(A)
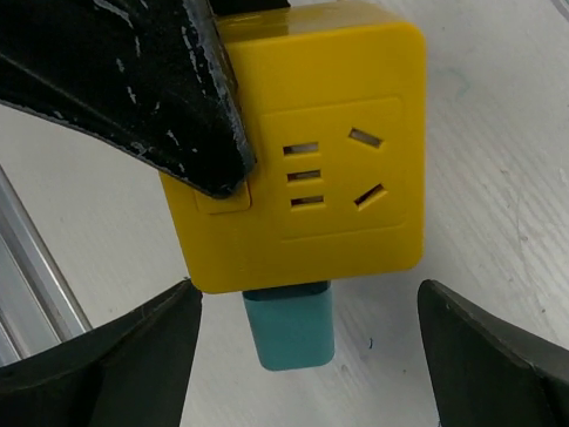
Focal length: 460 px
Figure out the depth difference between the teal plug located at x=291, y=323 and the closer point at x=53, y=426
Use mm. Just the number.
68
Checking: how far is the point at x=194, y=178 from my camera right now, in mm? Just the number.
96
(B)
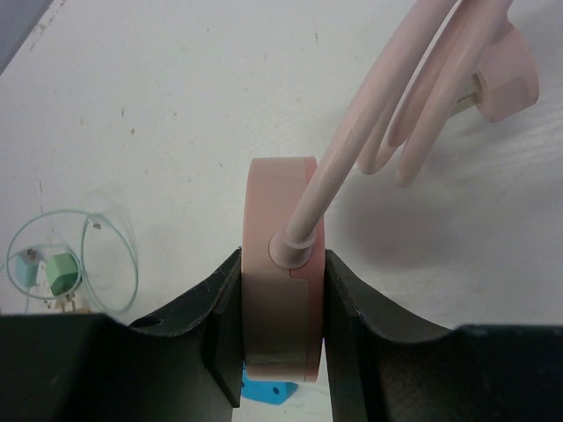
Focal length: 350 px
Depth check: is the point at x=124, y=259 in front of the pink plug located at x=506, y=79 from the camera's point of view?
No
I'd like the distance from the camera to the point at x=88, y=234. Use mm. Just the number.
437
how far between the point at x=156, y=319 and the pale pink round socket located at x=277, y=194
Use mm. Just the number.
61
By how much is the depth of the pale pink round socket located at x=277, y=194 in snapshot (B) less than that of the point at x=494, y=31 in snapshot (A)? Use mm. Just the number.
77
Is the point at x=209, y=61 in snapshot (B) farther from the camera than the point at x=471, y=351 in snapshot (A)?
Yes
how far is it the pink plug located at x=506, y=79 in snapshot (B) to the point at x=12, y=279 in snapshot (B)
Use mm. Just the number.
772
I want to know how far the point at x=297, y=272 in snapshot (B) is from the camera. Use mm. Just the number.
113
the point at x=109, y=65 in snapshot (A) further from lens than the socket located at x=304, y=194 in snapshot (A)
No
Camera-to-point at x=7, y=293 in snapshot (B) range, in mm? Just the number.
642
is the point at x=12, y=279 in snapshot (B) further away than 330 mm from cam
Yes
